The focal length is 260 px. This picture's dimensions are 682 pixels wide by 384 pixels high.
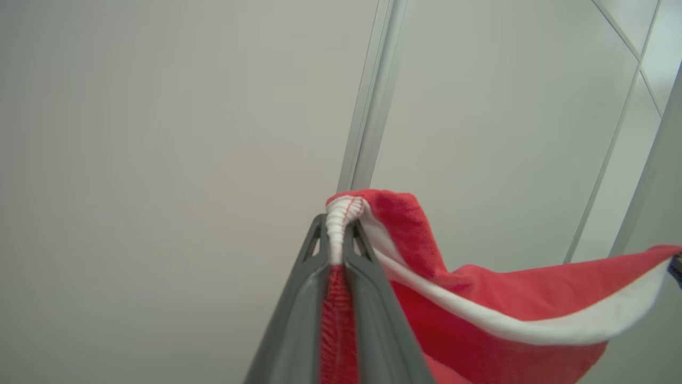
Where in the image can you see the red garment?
(479, 319)

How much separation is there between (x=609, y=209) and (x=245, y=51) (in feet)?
3.694

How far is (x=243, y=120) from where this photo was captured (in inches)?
13.76

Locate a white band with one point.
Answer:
(533, 330)

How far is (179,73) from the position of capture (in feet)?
0.978

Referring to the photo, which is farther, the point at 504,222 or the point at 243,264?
the point at 504,222

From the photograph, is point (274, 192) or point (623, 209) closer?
point (274, 192)

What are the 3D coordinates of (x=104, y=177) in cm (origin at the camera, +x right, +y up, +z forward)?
(-27.0, 3.1, 29.0)

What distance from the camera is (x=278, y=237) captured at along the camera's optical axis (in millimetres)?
428

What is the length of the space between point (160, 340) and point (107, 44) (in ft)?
1.269

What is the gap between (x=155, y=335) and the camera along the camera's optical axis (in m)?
0.370

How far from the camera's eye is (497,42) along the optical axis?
50.4 centimetres

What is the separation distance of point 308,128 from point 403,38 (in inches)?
8.76

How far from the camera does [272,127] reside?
37.2cm

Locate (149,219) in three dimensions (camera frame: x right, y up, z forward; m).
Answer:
(-0.243, -0.019, 0.326)

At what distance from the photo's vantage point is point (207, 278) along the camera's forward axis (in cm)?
38.7

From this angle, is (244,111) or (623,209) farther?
(623,209)

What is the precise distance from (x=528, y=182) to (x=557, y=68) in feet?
0.928

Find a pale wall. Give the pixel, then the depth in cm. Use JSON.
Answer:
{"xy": [160, 134], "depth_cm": 30.6}

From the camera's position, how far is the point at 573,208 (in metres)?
0.860
